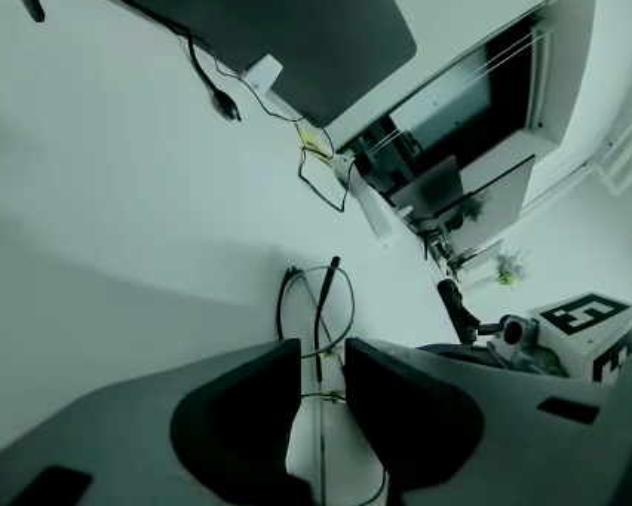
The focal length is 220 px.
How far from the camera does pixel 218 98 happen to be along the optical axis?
191 mm

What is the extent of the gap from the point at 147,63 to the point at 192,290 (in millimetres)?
220

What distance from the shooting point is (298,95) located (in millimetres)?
329

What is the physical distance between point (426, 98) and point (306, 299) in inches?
49.97

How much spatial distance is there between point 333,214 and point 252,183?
12.9 centimetres

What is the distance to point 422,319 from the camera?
1.226ft

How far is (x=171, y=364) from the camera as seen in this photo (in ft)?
0.276

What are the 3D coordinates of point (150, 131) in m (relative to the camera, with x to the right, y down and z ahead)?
(-0.116, -0.082, 0.122)

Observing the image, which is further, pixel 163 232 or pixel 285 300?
pixel 285 300

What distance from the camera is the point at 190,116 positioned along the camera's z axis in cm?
16.0

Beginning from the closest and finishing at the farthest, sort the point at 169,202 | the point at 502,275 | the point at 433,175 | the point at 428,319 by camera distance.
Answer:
the point at 169,202, the point at 428,319, the point at 433,175, the point at 502,275

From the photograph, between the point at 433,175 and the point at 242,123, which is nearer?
the point at 242,123

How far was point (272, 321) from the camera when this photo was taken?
0.138 m

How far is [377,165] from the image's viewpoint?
0.395 m

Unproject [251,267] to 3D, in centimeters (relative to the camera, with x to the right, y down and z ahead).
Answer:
(-4.2, 1.0, 14.5)

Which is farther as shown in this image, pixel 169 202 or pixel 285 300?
pixel 285 300

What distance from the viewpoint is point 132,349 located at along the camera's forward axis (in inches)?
2.94

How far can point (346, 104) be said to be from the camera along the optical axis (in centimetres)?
36.2

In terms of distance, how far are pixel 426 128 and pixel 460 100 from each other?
9.81 inches

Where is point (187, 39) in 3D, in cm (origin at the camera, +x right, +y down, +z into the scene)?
(-16.9, -27.0, 19.1)

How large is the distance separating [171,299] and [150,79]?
0.628 feet

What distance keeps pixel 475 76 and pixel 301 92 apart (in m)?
1.119

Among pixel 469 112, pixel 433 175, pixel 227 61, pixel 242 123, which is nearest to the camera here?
pixel 242 123
